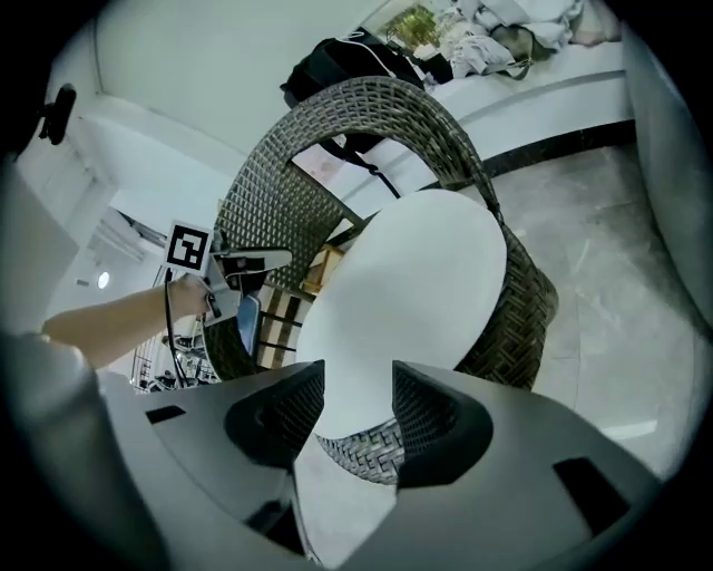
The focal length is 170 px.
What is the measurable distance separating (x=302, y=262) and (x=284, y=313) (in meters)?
1.195

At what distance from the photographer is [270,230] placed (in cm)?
35.3

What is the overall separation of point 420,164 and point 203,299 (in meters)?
0.795

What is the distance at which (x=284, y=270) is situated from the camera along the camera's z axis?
15.72 inches

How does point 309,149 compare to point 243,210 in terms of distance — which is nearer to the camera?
point 243,210

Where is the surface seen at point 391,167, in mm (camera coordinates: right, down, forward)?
(149, -472, 611)

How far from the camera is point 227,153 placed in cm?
74.2

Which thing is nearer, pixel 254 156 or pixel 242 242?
pixel 254 156

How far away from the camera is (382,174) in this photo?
641mm

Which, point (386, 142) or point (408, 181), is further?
point (408, 181)

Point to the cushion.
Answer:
(412, 279)

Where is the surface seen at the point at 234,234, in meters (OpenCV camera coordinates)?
(-0.286, -0.111, 0.340)

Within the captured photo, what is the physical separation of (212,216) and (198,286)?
1.629 m

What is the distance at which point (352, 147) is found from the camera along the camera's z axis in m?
0.550

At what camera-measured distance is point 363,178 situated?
0.713 metres

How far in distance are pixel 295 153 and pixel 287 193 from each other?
0.275 ft

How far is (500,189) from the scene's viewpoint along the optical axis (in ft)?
1.596

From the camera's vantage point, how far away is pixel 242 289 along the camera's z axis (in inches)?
9.85
